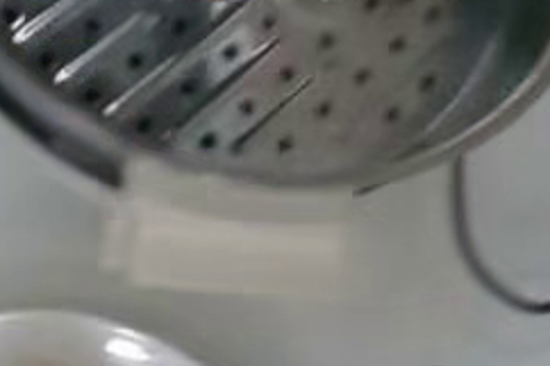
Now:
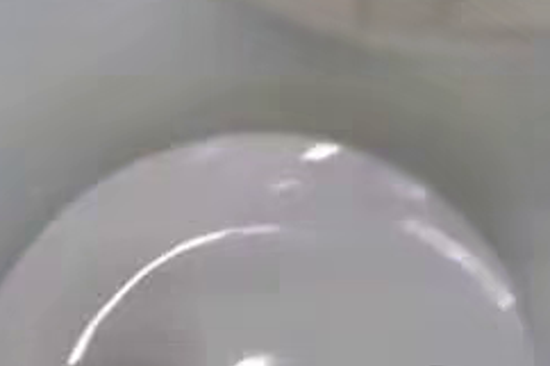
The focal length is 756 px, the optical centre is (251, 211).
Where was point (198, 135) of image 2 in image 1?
out of view
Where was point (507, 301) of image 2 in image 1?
out of view
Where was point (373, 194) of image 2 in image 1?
out of view
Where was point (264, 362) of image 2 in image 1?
out of view
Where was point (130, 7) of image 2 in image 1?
out of view
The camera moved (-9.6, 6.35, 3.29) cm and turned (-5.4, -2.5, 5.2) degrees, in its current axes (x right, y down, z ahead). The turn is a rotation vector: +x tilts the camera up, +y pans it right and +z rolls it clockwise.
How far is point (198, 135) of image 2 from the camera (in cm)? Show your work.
In image 1: out of view, so can't triangulate
Depth ≈ 41.0 cm
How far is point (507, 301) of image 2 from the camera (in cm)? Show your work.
In image 1: out of view, so can't triangulate
Depth ≈ 42.2 cm
